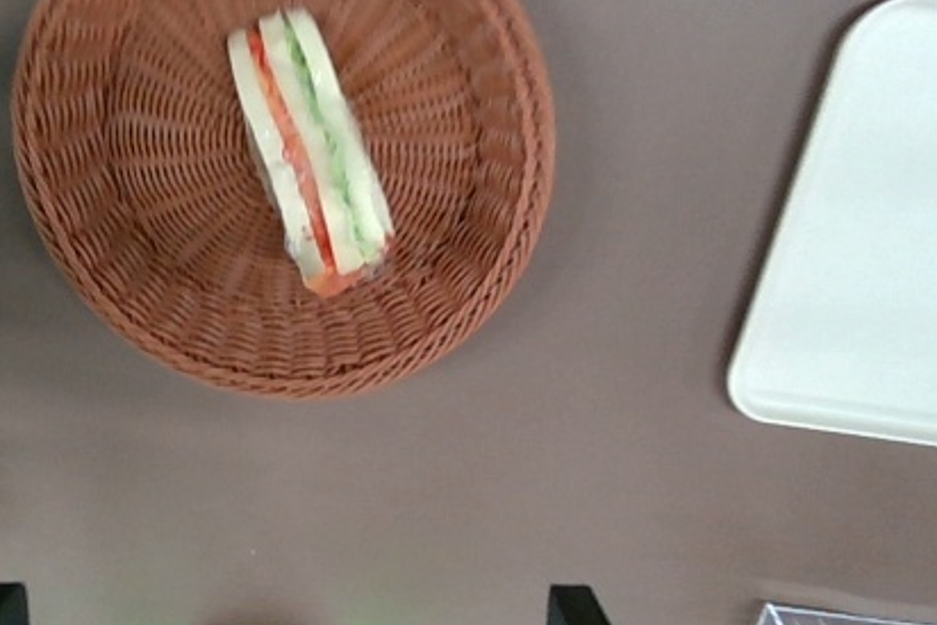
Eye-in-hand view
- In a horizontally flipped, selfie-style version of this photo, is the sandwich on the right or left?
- Right.
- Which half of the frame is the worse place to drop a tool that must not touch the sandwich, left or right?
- Left.
